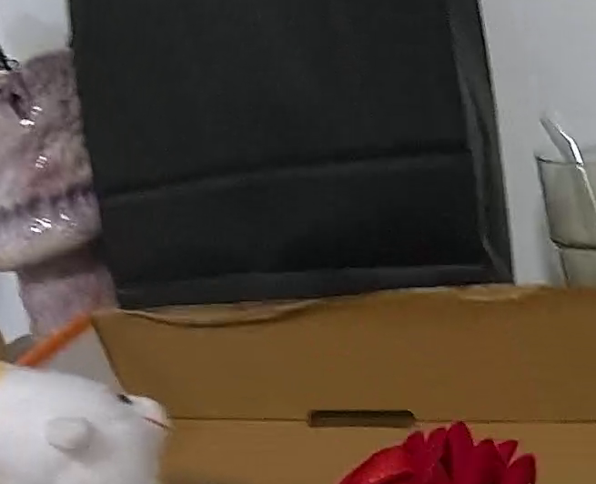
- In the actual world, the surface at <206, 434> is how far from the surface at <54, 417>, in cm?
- 18.3 cm.
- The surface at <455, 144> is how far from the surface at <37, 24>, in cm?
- 42.0 cm.
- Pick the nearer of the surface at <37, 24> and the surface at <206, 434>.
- The surface at <206, 434>.
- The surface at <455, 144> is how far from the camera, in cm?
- 33.8 cm.
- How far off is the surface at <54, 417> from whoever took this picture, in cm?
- 19.2 cm.
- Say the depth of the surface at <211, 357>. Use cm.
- 36.1 cm.
